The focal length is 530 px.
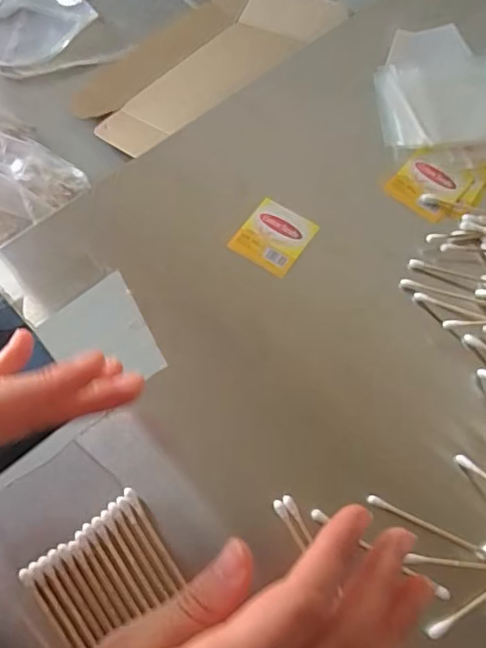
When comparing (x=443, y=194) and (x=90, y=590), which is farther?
(x=443, y=194)

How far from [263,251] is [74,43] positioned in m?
0.91

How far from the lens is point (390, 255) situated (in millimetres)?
312

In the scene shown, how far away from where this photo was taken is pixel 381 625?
0.18 meters

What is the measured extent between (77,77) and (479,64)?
2.807 feet

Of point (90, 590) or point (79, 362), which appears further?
point (90, 590)

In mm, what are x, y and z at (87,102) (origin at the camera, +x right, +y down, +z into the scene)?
(-292, -414, 1016)

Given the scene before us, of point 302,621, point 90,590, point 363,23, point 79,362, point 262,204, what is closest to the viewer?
point 302,621

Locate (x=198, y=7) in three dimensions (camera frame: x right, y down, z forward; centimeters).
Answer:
(-8.7, -61.3, 106.1)

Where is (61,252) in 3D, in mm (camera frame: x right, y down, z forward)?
(-109, -42, 320)

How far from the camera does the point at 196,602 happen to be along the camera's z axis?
185mm

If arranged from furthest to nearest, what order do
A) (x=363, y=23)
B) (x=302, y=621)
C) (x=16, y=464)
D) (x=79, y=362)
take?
(x=363, y=23) > (x=16, y=464) > (x=79, y=362) > (x=302, y=621)

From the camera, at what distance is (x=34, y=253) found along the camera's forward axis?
319 mm

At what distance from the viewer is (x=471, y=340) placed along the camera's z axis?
29.1 cm

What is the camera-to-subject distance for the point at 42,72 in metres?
1.01

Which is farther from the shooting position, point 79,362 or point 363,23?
point 363,23

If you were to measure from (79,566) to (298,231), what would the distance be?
21.8 centimetres

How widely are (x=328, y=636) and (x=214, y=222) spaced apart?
255 millimetres

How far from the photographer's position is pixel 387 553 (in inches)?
7.81

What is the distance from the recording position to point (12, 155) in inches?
33.08

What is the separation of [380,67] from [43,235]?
251 mm

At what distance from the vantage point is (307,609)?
6.74 inches

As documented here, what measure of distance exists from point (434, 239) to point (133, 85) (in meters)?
0.89
